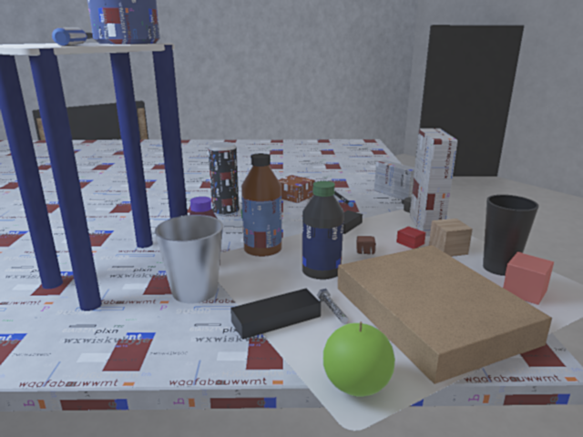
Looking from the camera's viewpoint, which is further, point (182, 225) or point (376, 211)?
point (376, 211)

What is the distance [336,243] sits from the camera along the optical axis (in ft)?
2.102

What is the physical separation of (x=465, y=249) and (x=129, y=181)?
0.535 meters

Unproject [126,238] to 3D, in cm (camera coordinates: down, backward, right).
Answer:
(3.4, -78.8, -28.4)

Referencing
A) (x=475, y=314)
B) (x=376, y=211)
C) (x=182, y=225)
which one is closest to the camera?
(x=475, y=314)

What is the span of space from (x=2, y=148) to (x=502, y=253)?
1401 mm

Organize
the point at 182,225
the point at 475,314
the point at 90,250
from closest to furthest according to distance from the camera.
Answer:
the point at 475,314
the point at 90,250
the point at 182,225

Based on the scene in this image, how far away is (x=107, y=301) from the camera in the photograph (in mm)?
603

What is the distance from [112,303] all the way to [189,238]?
130 millimetres

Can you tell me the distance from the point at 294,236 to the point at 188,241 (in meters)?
0.276

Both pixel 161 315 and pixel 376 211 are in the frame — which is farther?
pixel 376 211

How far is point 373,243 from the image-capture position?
721mm

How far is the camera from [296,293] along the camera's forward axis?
0.581 metres

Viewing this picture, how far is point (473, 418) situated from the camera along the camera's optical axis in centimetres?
143.4

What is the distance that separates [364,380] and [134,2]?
0.491 meters

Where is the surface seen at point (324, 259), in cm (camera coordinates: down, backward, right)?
(5.8, -64.3, 4.7)

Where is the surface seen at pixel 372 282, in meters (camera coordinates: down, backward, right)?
(0.080, -0.574, 0.101)

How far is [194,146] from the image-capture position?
4.642ft

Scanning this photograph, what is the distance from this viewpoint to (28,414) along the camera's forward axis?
144.5 centimetres

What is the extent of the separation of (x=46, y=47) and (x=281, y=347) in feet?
1.317

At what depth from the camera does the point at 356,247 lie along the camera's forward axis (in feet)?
2.409

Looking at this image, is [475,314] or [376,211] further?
[376,211]

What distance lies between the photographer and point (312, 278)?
659 millimetres
